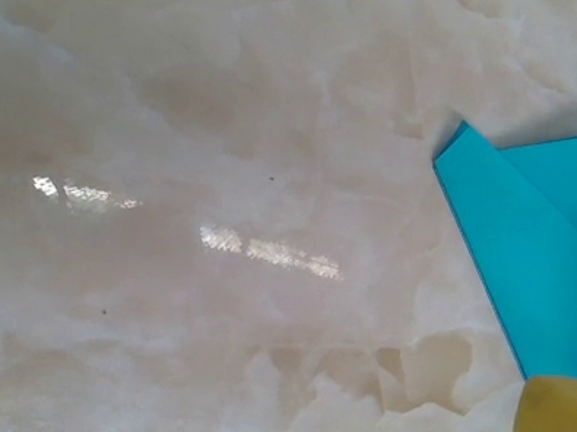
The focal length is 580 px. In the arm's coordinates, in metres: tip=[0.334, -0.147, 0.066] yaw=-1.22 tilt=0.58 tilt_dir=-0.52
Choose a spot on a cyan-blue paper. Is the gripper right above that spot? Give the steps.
Cyan-blue paper: pixel (547, 212)
Where the gripper would land: (134, 310)
Gap right in the image ≈ 0.146 m
Gap up in the image ≈ 0.018 m
Image right, in the arm's axes = (cos(yaw), sin(yaw)) = (cos(-1.22), sin(-1.22)) = (0.344, -0.939)
Image up, in the arm's axes = (-sin(yaw), cos(yaw)) = (0.939, 0.344)
Move = gap right × image right + gap up × image up = 0.146 × (0.344, -0.939) + 0.018 × (0.939, 0.344) = (0.067, -0.131) m
Goal = tip + move = (0.334, -0.147) + (0.067, -0.131) = (0.401, -0.278) m
Distance to move = √(0.067² + (-0.131)²) = 0.147 m
Lined up (within 0.02 m)? 0.147 ≥ 0.02, so no
